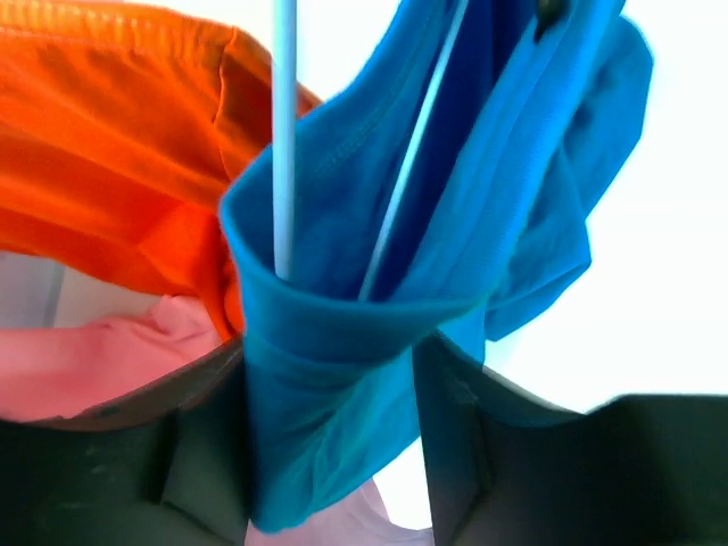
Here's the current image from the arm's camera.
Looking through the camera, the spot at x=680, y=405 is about 0.033 m away.
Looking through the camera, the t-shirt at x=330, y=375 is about 0.108 m away.
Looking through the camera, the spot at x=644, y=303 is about 0.361 m away.
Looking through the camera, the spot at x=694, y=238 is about 0.353 m away.
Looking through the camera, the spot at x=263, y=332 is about 0.103 m away.
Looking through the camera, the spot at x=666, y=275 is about 0.358 m away.
